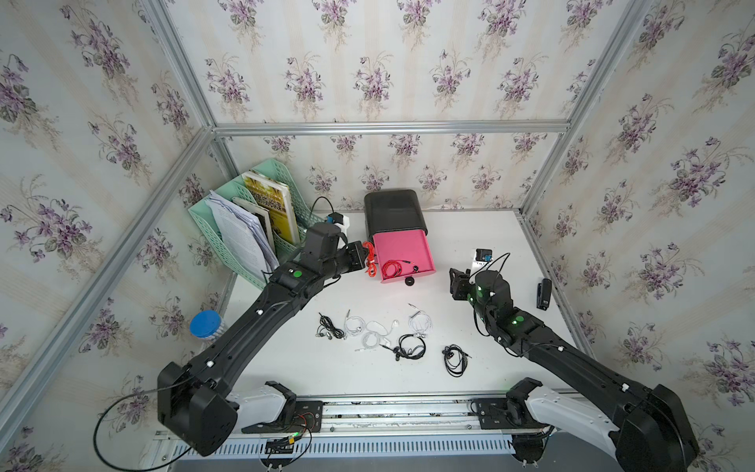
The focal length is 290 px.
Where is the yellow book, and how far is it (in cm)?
(275, 196), 93.5 cm
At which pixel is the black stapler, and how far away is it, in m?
(544, 288), 0.954 m
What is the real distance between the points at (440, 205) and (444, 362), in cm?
66.4
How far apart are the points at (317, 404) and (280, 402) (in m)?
0.17
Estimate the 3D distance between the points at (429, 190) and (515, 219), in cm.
38.4
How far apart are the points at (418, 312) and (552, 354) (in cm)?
45.0
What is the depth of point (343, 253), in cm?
66.9
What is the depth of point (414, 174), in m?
1.14
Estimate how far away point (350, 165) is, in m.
1.11
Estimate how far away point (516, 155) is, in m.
1.08
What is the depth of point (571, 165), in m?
1.00
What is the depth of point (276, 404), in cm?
63.4
